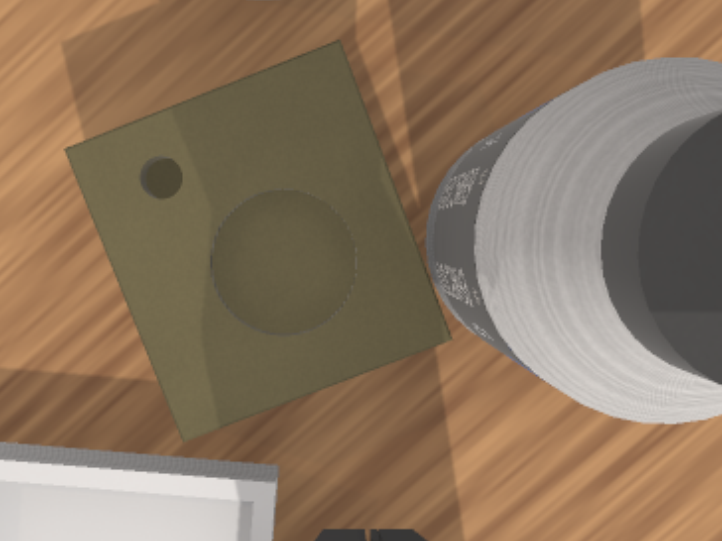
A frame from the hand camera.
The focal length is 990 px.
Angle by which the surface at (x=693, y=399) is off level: 63 degrees
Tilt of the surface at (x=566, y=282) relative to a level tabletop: 63 degrees
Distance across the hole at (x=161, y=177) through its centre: 0.008 metres
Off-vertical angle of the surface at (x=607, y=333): 27 degrees
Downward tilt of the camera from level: 87 degrees
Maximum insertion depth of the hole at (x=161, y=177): 0.007 metres
